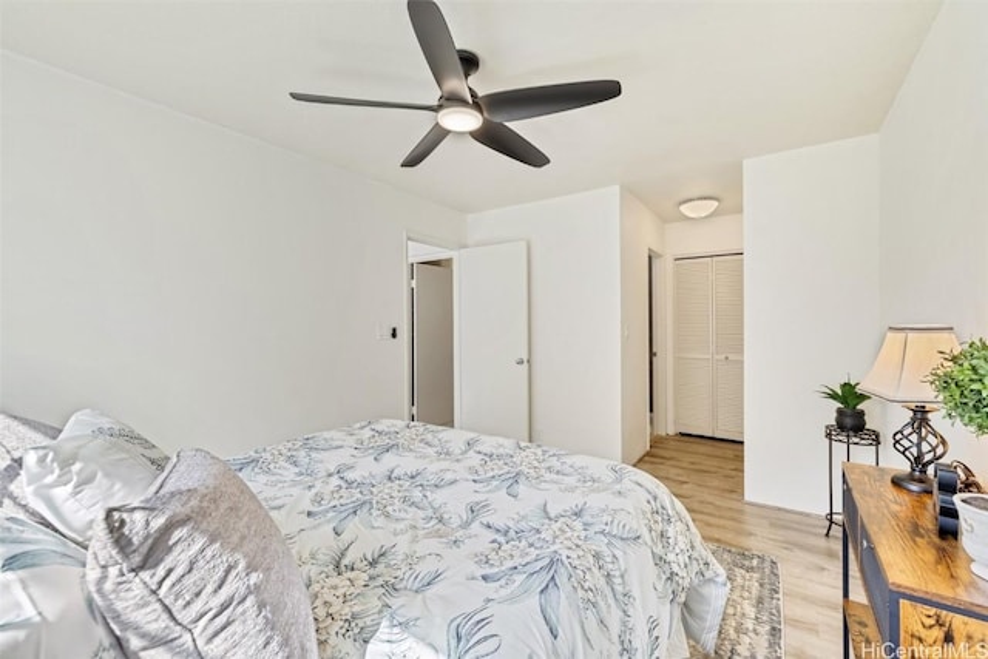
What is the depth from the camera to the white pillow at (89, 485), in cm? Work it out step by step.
Edge pixels: (125, 424), (49, 523)
Real size across the view ≈ 25.3 cm
Size in pixels = √((125 − 49)² + (523 − 424)²) = 125 px
Focal length ≈ 440 px
Distance = focal length × real size / size in pixels = 440 × 25.3 / 125 = 89.1 cm
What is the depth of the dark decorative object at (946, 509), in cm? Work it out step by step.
Edge pixels: (947, 463), (955, 538)
Real size across the view ≈ 19.1 cm
Size in pixels = √((955 − 947)² + (538 − 463)²) = 75 px
Distance = focal length × real size / size in pixels = 440 × 19.1 / 75 = 112.1 cm
